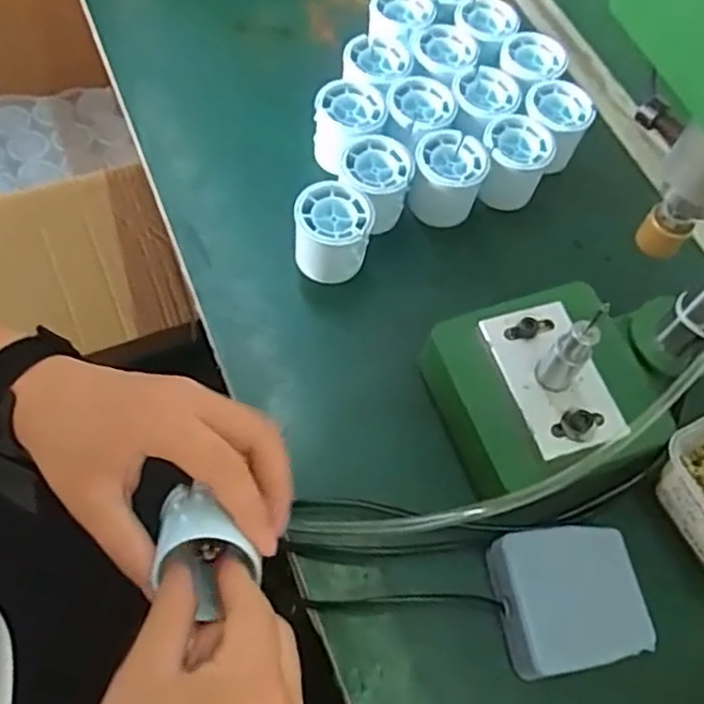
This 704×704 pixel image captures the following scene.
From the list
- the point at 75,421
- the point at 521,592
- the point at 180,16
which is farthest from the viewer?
the point at 180,16

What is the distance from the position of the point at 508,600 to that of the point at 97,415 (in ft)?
0.843

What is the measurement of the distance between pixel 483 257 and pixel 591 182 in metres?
0.139

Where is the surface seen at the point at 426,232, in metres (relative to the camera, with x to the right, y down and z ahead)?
(0.059, -0.094, 0.560)

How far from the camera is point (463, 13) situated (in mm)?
609

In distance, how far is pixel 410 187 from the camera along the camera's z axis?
0.529 m

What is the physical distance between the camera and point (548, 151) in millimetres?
542

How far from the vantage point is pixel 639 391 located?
1.556ft

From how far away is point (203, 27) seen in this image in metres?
0.680

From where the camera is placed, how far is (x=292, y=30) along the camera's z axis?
0.663m

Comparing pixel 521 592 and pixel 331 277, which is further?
pixel 331 277

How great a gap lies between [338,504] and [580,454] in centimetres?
14.9

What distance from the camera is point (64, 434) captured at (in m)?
0.365

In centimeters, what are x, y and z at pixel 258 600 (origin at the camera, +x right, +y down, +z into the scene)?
(-4.2, 11.3, 32.0)

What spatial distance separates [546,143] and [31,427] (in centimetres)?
41.2

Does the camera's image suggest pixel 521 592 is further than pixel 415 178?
No

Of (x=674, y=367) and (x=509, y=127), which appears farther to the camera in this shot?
(x=509, y=127)

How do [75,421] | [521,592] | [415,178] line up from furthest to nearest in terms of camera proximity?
[415,178]
[521,592]
[75,421]

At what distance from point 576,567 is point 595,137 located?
0.397m

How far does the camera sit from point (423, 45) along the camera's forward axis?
58.8 centimetres

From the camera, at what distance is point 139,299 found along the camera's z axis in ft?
2.498

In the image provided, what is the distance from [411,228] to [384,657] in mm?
313

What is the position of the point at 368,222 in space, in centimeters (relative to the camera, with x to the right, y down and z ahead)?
(1.2, -9.1, 49.7)
